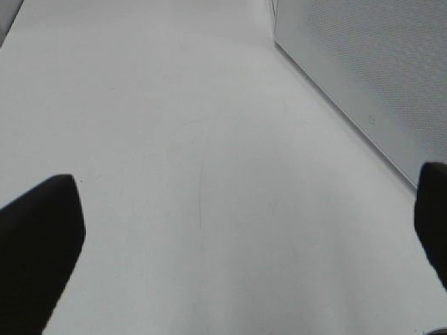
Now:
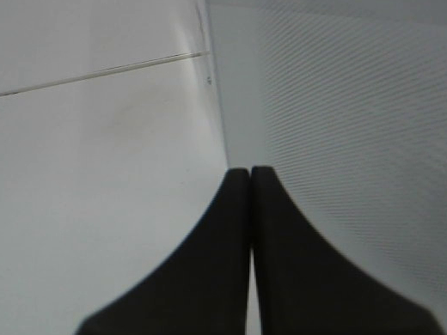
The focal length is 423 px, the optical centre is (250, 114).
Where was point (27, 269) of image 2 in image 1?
[140, 59]
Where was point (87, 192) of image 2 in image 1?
[176, 26]
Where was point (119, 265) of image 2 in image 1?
[195, 68]
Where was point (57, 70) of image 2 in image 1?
out of view
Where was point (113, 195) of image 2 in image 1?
[194, 31]
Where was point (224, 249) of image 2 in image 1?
on the gripper
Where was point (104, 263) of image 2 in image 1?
[186, 65]
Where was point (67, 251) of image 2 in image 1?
[164, 54]
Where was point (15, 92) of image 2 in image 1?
out of view
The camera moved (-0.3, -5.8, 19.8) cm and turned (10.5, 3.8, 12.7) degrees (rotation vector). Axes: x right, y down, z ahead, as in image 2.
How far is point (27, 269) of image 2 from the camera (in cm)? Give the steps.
In image 1: (140, 59)
Lens distortion: small
Corrected for the turn = (140, 59) rotated by (-10.5, -3.8, -12.7) degrees = (109, 165)
Disparity in y = 165 − 269 = -104 px
Pixels from centre = 165 − 114 = 51 px
Depth = (focal length × move down − pixels from centre × move ahead) / disparity = (423 × (-5.8) − 51 × 19.8) / (-104) = (-2453.4 − 1009.8) / (-104) = -3463.2 / (-104) = 33.3 cm
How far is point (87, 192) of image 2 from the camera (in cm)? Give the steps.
In image 1: (176, 26)
Lens distortion: small
Corrected for the turn = (176, 26) rotated by (-10.5, -3.8, -12.7) degrees = (139, 125)
Disparity in y = 125 − 192 = -67 px
Pixels from centre = 125 − 114 = 11 px
Depth = (focal length × move down − pixels from centre × move ahead) / disparity = (423 × (-5.8) − 11 × 19.8) / (-67) = (-2453.4 − 217.8) / (-67) = -2671.2 / (-67) = 39.9 cm
